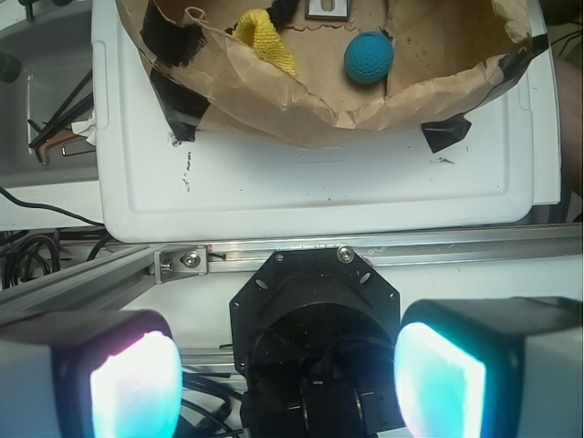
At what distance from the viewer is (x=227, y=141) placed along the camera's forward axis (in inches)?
10.76

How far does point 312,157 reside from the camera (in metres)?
0.270

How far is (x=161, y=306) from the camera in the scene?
287 millimetres
